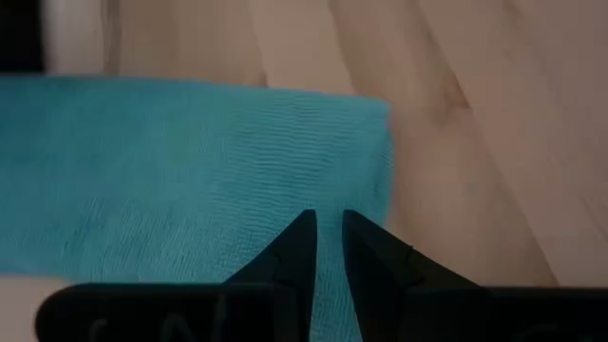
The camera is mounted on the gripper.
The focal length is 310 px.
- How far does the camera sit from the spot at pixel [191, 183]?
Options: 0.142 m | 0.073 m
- 0.142 m
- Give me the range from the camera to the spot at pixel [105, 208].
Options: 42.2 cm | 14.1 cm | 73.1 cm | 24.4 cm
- 14.1 cm
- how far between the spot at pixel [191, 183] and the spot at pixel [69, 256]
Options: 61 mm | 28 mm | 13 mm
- 61 mm
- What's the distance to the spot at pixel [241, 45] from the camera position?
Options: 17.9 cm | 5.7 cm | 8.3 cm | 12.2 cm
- 17.9 cm
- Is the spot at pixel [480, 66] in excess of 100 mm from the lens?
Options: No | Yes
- Yes
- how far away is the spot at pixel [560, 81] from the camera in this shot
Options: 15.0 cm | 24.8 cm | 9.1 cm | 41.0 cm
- 15.0 cm
